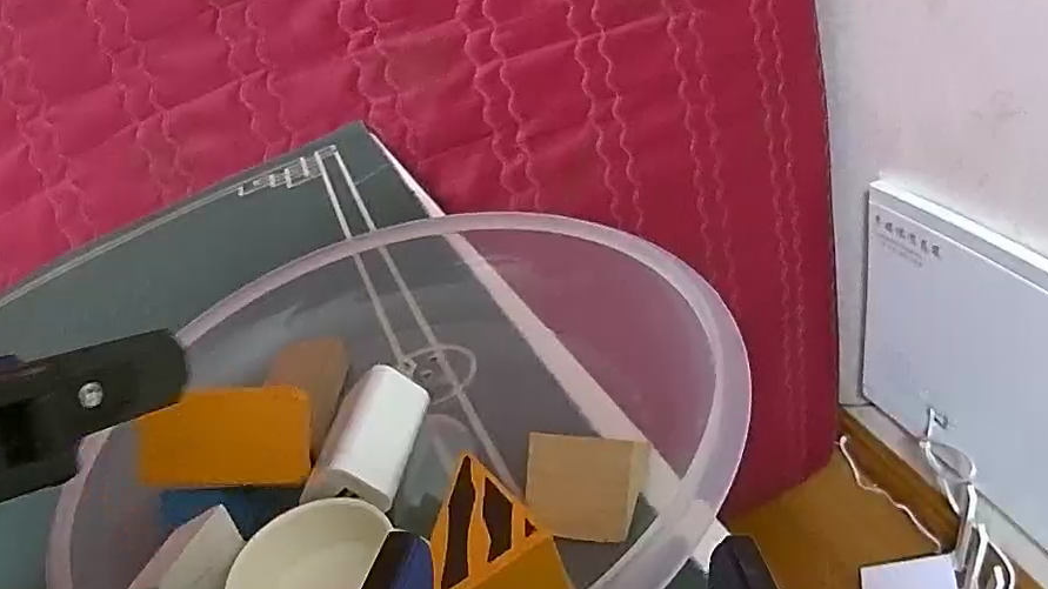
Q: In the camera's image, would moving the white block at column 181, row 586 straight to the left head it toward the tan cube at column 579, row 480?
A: no
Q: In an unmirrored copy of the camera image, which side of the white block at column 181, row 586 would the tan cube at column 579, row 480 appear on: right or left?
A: right
